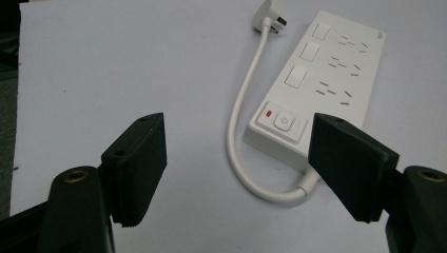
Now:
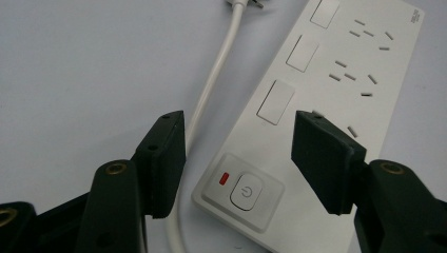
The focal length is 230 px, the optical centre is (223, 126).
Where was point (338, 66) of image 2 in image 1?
[334, 60]
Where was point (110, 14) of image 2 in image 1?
[177, 34]
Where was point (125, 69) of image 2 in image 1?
[190, 64]
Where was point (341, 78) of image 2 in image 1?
[336, 66]
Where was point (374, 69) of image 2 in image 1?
[357, 61]
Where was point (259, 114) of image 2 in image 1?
[286, 82]
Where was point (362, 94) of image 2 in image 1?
[351, 74]
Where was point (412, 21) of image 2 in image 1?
[378, 38]
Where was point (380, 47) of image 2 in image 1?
[359, 51]
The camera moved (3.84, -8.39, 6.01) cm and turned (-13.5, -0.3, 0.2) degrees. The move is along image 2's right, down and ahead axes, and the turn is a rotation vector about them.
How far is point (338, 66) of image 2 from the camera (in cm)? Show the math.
In image 1: (334, 60)
Lens distortion: small
Corrected for the turn = (334, 60) rotated by (13.5, 0.3, -0.2) degrees = (347, -5)
Shift in y = -5 - 66 = -71 px
Pixels from centre = -5 - 126 = -131 px
Depth = (focal length * move down - pixels from centre * move ahead) / shift = (230 * (-8.39) - (-131) * 6.01) / (-71) = (-1929.7 - (-787.31)) / (-71) = -1142.39 / (-71) = 16.1 cm
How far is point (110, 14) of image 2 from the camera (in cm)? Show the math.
In image 1: (177, 34)
Lens distortion: small
Corrected for the turn = (177, 34) rotated by (13.5, 0.3, -0.2) degrees = (172, -37)
Shift in x = 172 - 110 = 62 px
Pixels from centre = 172 - 223 = -51 px
Depth = (focal length * move right - pixels from centre * move ahead) / shift = (230 * 3.84 - (-51) * 6.01) / 62 = (883.2 - (-306.51)) / 62 = 1189.71 / 62 = 19.2 cm
